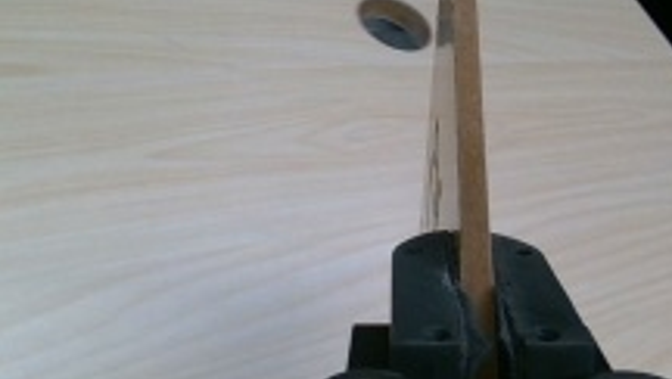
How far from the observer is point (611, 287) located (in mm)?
355

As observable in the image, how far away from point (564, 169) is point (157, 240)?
0.796 ft

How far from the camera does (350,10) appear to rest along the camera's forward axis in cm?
42.8

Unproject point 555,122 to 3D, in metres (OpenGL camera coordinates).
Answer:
(0.141, 0.043, -0.427)

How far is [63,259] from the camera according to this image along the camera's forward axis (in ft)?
0.91

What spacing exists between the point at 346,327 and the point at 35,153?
0.496ft

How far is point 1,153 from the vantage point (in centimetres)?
29.8

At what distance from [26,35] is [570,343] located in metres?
0.33

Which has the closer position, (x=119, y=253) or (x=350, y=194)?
(x=119, y=253)

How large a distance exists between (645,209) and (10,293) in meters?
0.34

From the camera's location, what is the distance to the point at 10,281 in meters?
0.27

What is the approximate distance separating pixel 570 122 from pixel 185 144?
0.809ft

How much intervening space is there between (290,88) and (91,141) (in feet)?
0.35

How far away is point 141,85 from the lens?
0.34m

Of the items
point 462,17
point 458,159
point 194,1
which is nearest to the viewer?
point 458,159

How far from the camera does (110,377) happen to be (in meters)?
0.25

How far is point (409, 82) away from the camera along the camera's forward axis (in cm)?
40.5

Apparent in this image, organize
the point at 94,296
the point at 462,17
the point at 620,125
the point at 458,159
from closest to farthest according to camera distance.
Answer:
the point at 458,159 < the point at 462,17 < the point at 94,296 < the point at 620,125

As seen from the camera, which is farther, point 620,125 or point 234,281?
point 620,125

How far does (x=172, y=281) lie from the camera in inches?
11.16

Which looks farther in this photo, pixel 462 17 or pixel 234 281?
pixel 234 281

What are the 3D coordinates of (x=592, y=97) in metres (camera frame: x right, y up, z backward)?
(0.177, 0.063, -0.457)

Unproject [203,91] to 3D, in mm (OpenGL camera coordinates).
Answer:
(-65, 48, -352)
